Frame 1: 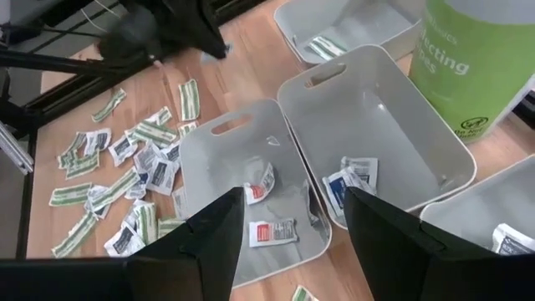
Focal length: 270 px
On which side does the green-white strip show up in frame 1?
left

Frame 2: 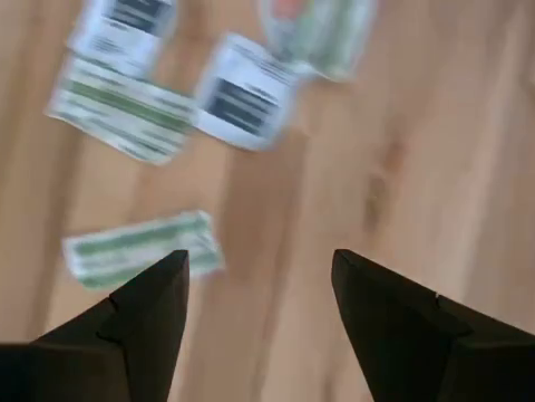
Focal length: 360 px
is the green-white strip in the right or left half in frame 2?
left

